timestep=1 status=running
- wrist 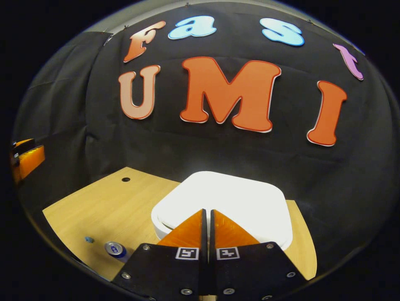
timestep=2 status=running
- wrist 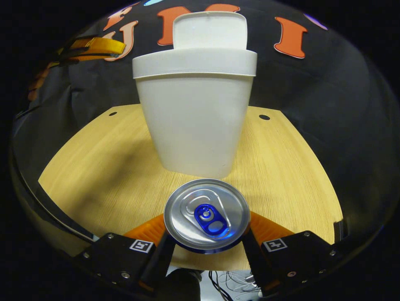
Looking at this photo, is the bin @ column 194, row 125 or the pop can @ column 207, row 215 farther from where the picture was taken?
the bin
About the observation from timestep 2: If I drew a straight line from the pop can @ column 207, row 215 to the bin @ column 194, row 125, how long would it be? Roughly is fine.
about 144 millimetres
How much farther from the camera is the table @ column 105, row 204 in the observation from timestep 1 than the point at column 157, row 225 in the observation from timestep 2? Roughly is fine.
309 millimetres
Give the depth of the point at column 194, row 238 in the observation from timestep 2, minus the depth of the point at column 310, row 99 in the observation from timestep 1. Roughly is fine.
-222 millimetres
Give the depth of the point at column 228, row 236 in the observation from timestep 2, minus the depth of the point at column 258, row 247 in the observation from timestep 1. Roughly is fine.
29 millimetres
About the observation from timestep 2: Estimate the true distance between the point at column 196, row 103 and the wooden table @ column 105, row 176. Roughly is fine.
about 303 millimetres
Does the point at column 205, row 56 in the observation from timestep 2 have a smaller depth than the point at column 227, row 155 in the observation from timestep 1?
yes
